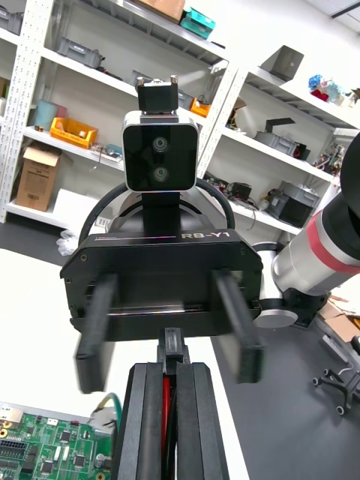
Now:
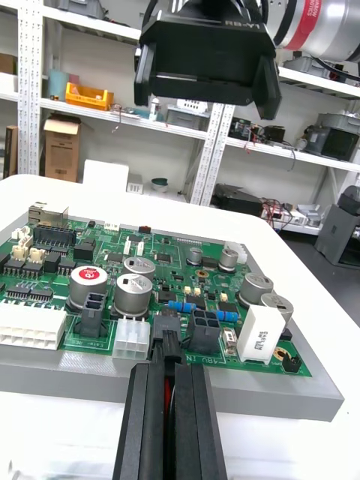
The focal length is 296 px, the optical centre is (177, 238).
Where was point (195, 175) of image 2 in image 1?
hidden
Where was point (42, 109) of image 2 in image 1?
[25, 136]
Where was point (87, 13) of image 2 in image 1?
[84, 61]
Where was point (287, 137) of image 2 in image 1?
[253, 195]
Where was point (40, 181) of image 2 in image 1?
[10, 259]
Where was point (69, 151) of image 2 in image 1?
[45, 180]
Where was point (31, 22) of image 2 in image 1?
[29, 59]
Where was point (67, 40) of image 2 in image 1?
[61, 73]
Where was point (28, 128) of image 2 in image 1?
[8, 152]
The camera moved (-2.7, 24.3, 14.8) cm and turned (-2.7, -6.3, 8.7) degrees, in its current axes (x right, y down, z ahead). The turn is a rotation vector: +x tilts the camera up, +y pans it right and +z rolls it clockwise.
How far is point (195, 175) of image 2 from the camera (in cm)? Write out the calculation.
In image 1: hidden, so can't triangulate
Estimated depth ~ 259.5 cm
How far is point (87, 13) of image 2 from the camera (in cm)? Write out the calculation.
In image 1: (84, 61)
Lens distortion: too large to triangulate
Estimated depth ~ 193.7 cm
